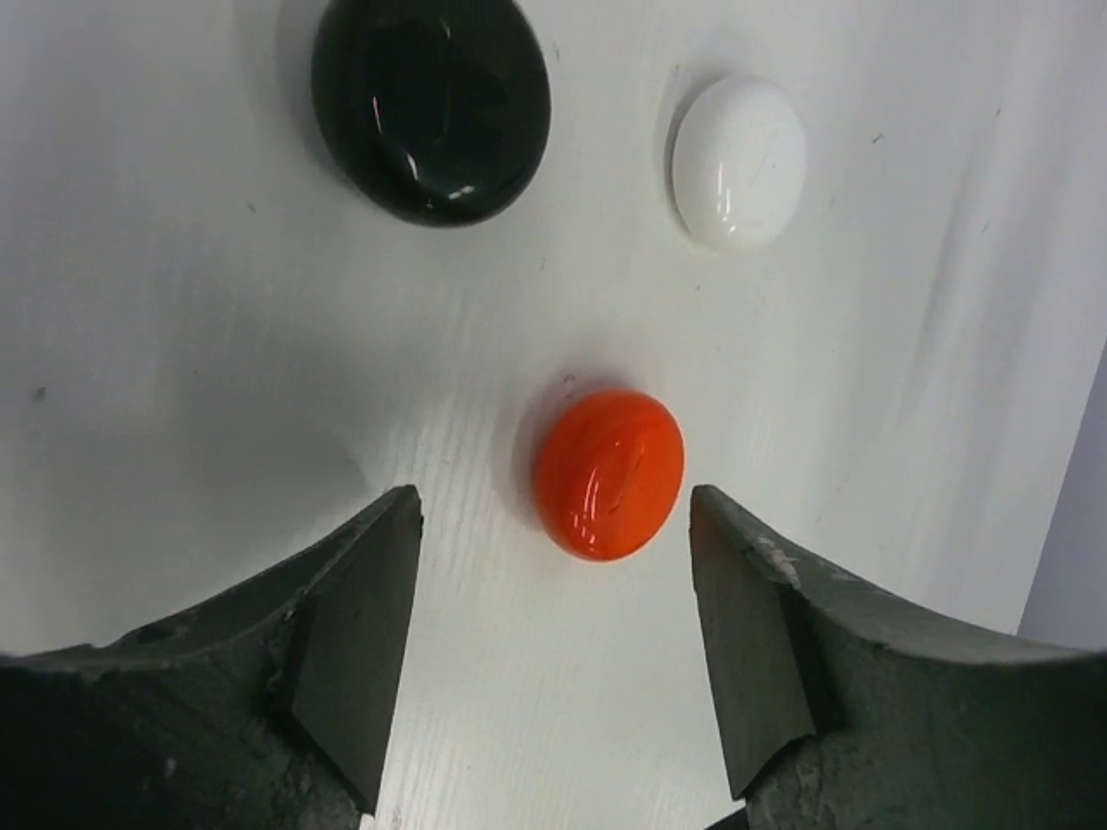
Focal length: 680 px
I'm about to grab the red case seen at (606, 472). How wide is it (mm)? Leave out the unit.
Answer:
48
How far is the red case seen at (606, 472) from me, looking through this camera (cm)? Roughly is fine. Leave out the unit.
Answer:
18
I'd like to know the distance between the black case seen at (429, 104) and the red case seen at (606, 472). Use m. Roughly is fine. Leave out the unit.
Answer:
0.10
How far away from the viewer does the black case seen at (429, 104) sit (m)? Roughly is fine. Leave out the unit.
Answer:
0.12
